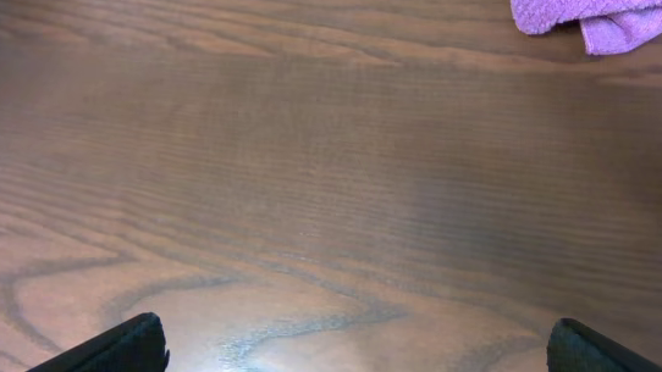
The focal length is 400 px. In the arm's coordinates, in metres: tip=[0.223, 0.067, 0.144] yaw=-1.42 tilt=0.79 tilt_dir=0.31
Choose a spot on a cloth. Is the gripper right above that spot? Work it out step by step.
Cloth: pixel (625, 12)
Going straight down, the gripper lands at: (391, 346)
Gap right in the picture ≈ 0.163 m
Gap up in the picture ≈ 0.211 m
Picture right, in the arm's axes = (cos(yaw), sin(yaw)) = (cos(-1.42), sin(-1.42)) = (0.150, -0.989)
Picture up, in the arm's axes = (-sin(yaw), cos(yaw)) = (0.989, 0.150)
Move = gap right * picture right + gap up * picture up = 0.163 * (0.150, -0.989) + 0.211 * (0.989, 0.150) = (0.233, -0.130) m
Target = tip + move = (0.223, 0.067) + (0.233, -0.130) = (0.456, -0.063) m
Length of the move = sqrt(0.233^2 + (-0.130)^2) = 0.267 m
Lined up (within 0.02 m)? 0.267 >= 0.02, so no
